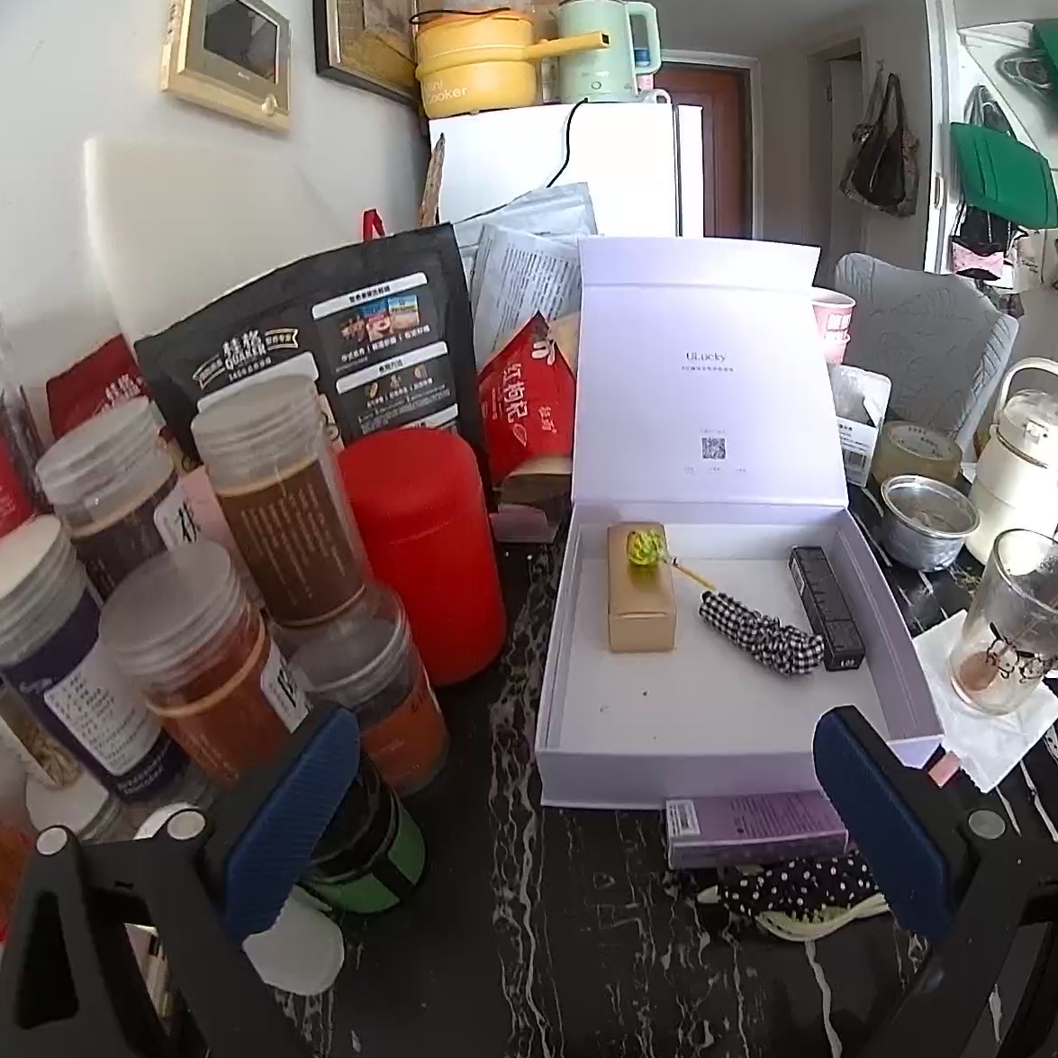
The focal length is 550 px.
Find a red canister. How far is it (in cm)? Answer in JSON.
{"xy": [411, 483], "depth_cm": 28.9}
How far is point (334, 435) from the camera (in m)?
0.344
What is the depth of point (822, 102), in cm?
207.7
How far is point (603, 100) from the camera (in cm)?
77.6
